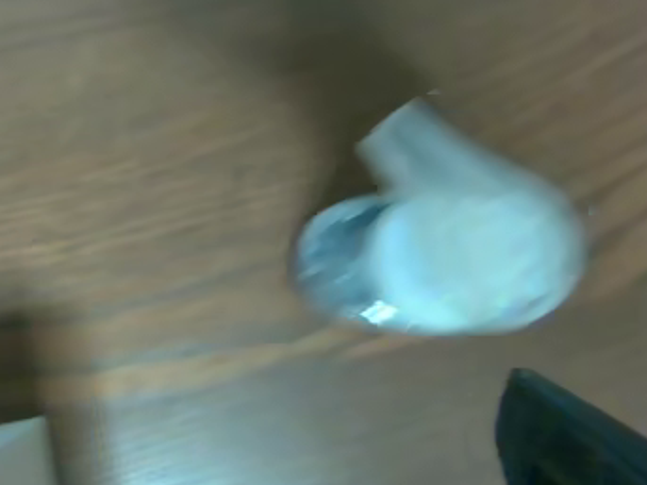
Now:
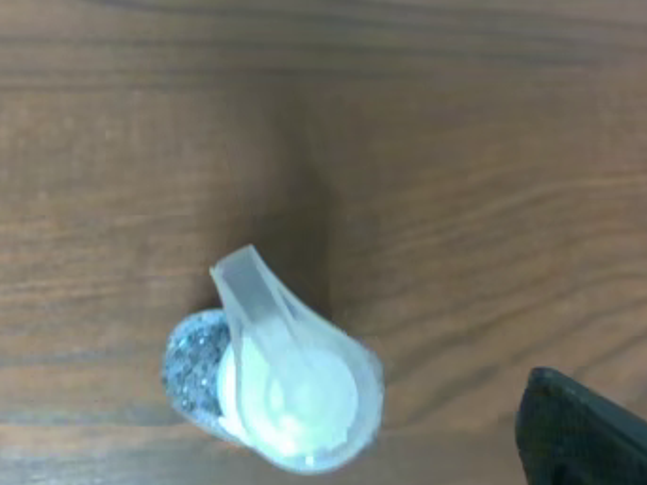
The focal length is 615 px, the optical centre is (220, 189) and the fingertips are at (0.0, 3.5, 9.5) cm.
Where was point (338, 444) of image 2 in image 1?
[538, 293]
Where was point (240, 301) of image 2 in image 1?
[409, 158]
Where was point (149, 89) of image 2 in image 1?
[214, 7]
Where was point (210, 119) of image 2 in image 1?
[277, 27]
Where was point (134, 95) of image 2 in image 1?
[199, 16]
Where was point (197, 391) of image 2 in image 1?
[340, 287]
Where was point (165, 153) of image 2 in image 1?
[237, 71]
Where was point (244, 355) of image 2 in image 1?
[414, 225]
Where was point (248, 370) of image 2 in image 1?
[417, 240]
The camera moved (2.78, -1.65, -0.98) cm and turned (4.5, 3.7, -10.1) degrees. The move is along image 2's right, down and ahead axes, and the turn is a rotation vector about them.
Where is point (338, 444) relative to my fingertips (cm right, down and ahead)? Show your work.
Same point in image 1: (538, 293)
Lens distortion: small
Without the rotation = (538, 293) rotated by (-4.5, -3.7, 10.1) degrees = (468, 390)
Disparity in x = 468 − 338 = 130 px
Pixels from centre = 468 − 220 = 248 px
Depth = (focal length × move right − pixels from centre × move ahead) / disparity = (615 × 2.78 − 248 × (-0.98)) / 130 = (1709.7 − (-243.04)) / 130 = 1952.74 / 130 = 15.0 cm
Right of the camera = (x − centre x) × depth / focal length = (338 − 220) × 15.0 / 615 = 2.9 cm
Down from the camera = (y − centre y) × depth / focal length = (444 − 189) × 15.0 / 615 = 6.2 cm
Offset = (right, down, depth) − fingertips = (2.9, 6.2, 15.0) − (0.0, 3.5, 9.5) = (2.9, 2.7, 5.5) cm
Between the fingers? no
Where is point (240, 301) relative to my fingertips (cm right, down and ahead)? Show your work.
Same point in image 1: (409, 158)
Lens distortion: small
Without the rotation = (409, 158) rotated by (-4.5, -3.7, 10.1) degrees = (365, 236)
Disparity in x = 365 − 240 = 125 px
Pixels from centre = 365 − 220 = 145 px
Depth = (focal length × move right − pixels from centre × move ahead) / disparity = (615 × 2.78 − 145 × (-0.98)) / 125 = (1709.7 − (-142.1)) / 125 = 1851.8 / 125 = 14.8 cm
Right of the camera = (x − centre x) × depth / focal length = (240 − 220) × 14.8 / 615 = 0.5 cm
Down from the camera = (y − centre y) × depth / focal length = (301 − 189) × 14.8 / 615 = 2.7 cm
Offset = (right, down, depth) − fingertips = (0.5, 2.7, 14.8) − (0.0, 3.5, 9.5) = (0.5, -0.8, 5.3) cm
Between the fingers? no
